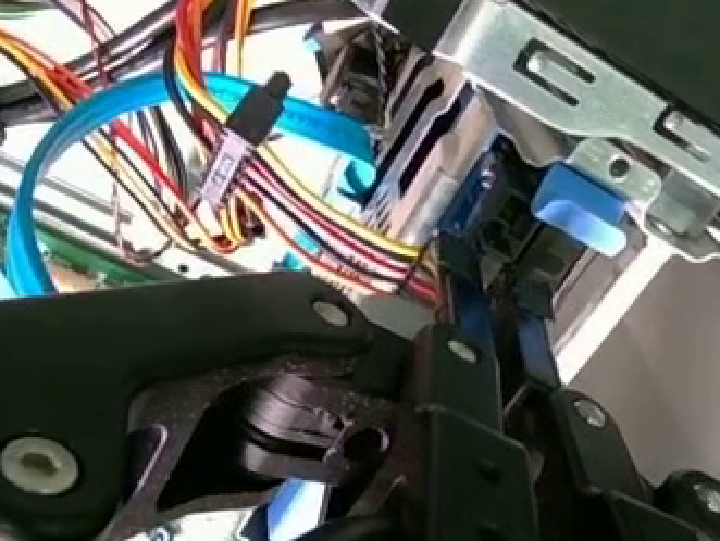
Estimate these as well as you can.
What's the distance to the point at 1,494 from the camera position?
0.066 m
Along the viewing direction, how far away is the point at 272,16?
0.220 m
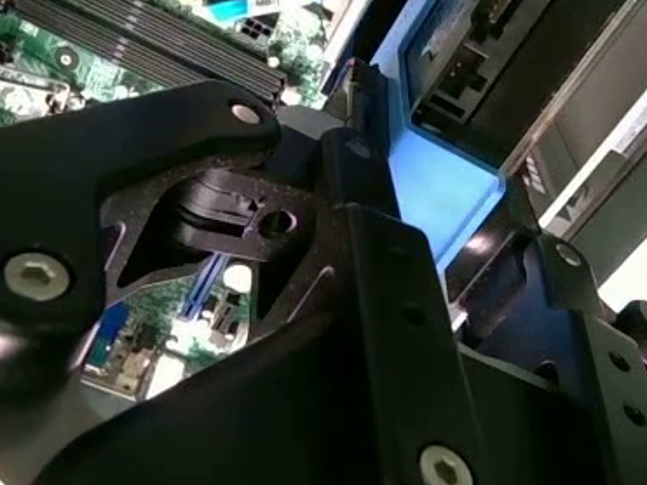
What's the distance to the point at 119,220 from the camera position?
0.090 m
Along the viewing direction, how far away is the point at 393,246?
0.092 m
